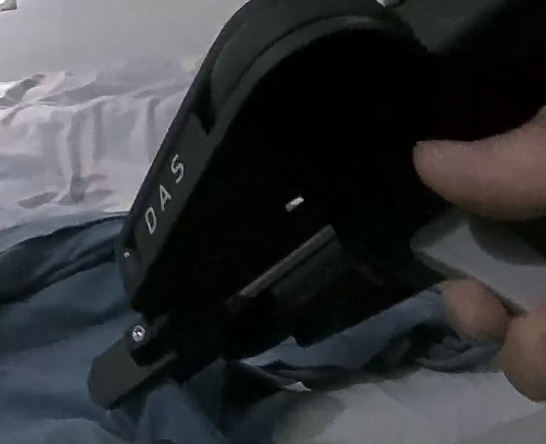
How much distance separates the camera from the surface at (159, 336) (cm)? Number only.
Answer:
15.0
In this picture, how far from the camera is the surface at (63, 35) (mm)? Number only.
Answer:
1455
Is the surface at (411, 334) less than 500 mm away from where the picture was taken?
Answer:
Yes
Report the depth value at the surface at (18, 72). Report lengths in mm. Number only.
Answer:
1415
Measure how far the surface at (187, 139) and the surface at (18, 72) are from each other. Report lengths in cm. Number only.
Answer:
153.6
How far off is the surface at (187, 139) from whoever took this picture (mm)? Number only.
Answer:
104
